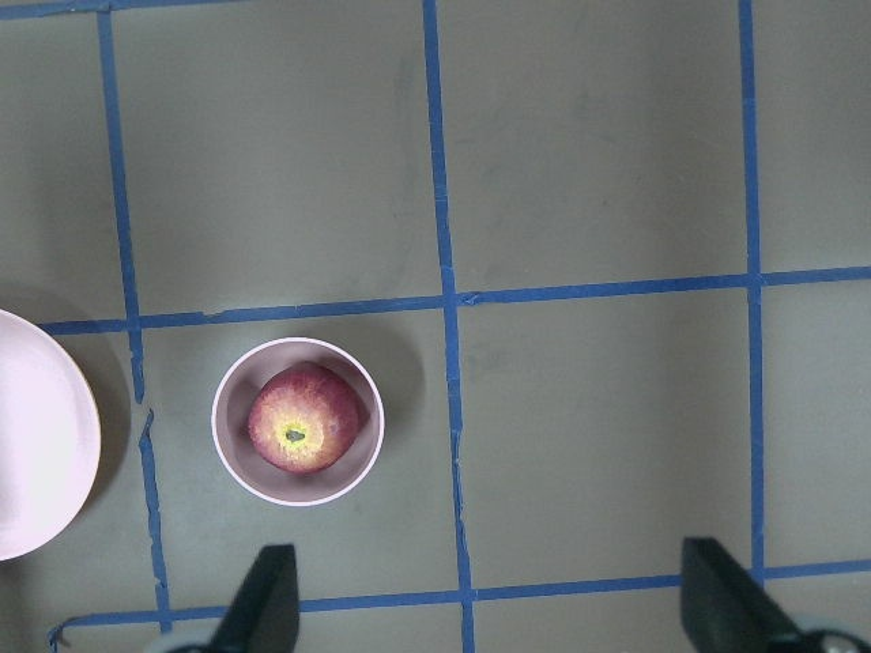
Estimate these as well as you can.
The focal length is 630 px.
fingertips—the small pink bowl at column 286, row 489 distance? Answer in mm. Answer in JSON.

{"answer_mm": 338}

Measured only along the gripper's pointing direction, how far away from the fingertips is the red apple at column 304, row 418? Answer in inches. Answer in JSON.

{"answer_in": 11.2}

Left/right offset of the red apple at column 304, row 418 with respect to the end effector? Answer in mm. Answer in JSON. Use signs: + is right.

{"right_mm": -110}

